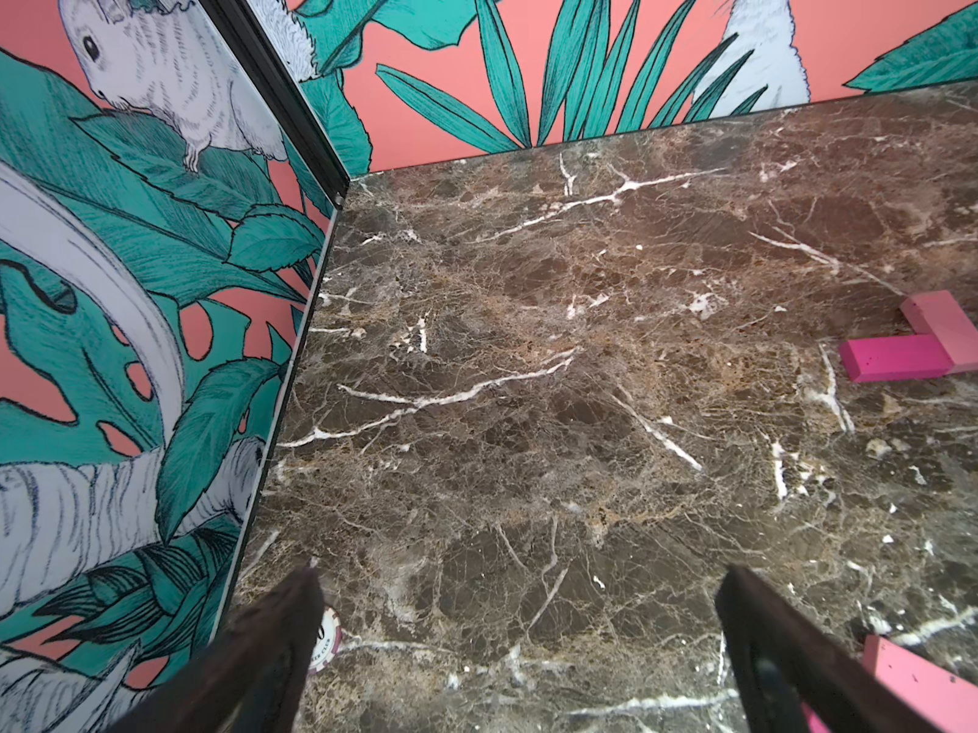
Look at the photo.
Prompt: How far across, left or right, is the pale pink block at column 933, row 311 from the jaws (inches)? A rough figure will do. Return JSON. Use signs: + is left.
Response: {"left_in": -13}

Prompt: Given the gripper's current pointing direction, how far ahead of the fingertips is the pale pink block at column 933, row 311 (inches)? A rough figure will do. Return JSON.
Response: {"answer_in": 9}

